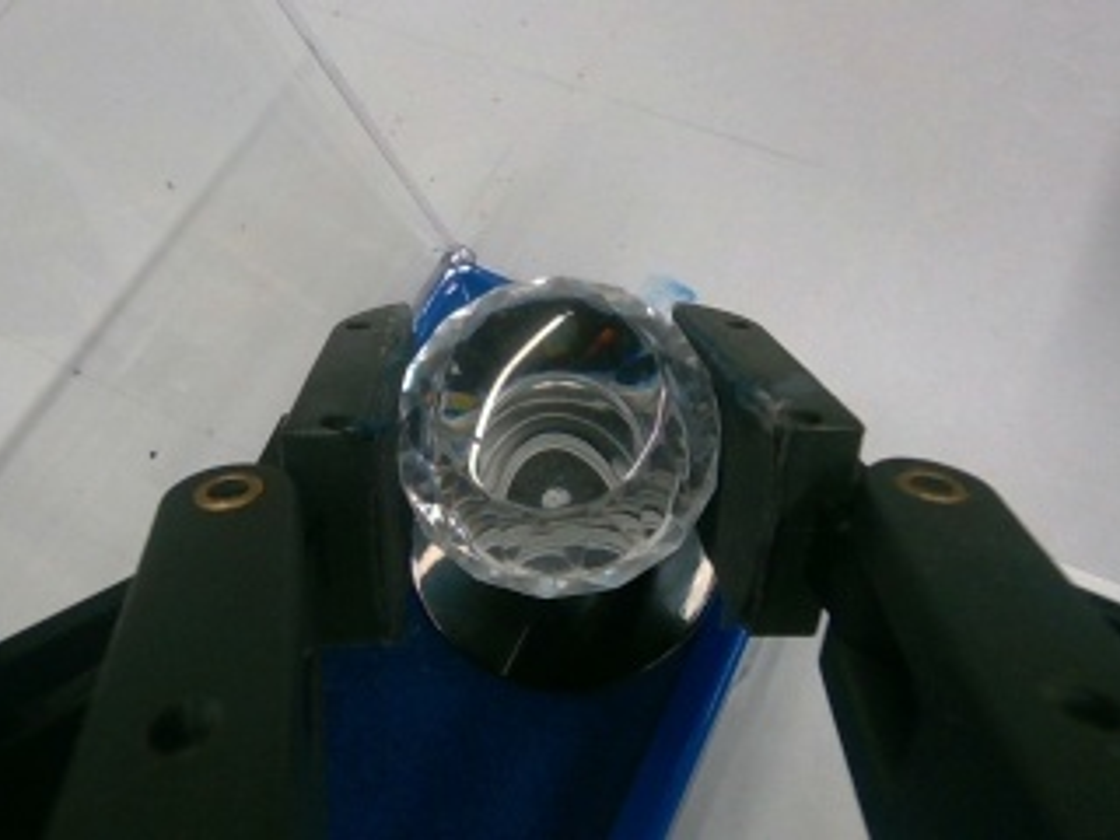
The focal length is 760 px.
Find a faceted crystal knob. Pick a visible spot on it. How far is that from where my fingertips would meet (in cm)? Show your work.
Where the fingertips would meet: pixel (538, 388), depth: about 10.8 cm
Faceted crystal knob: pixel (558, 397), depth: about 9.7 cm
Forward = object depth - fingertip depth = 9.7 - 10.8 = -1.1 cm
Right of the fingertips: about 0.2 cm
Down from the fingertips: about 0.2 cm
Straight-line distance = sqrt(forward^2 + right^2 + down^2) = sqrt((-1.1)^2 + 0.2^2 + 0.2^2) = 1.1 cm
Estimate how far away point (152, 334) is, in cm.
17.7
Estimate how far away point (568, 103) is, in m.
0.19
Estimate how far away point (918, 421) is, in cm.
15.5
